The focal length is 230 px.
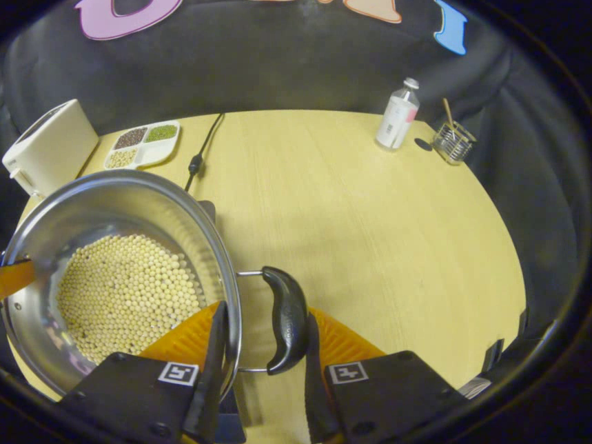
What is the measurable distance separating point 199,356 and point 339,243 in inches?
9.96

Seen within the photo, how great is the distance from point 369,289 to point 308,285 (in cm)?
8.4

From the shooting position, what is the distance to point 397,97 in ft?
1.111

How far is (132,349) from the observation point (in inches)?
5.33

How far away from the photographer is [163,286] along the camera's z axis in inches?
7.14

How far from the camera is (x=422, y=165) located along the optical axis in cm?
45.3

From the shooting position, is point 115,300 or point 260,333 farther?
point 260,333

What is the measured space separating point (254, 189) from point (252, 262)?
0.133 metres

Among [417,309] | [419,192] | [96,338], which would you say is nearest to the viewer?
[96,338]

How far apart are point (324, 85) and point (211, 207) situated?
44.5 cm

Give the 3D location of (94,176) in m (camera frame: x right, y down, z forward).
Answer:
(-0.183, -0.048, 0.137)

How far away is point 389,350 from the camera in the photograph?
22.6 cm

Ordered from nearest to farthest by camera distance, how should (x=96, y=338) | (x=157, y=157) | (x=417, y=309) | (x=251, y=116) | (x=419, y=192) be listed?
(x=96, y=338), (x=417, y=309), (x=157, y=157), (x=419, y=192), (x=251, y=116)

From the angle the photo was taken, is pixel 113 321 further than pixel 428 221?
No

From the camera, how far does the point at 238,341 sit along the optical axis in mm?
112

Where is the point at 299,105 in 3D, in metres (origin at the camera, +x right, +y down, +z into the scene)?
(0.020, -0.329, 0.488)

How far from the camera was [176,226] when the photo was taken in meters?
0.169

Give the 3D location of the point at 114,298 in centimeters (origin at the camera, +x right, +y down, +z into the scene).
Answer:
(-18.5, 9.4, 16.1)

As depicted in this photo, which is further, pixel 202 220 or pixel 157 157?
pixel 157 157

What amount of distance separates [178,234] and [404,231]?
324mm

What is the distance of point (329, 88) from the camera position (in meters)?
0.452

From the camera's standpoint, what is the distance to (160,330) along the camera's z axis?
0.156 m

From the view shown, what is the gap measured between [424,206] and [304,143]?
0.273 meters
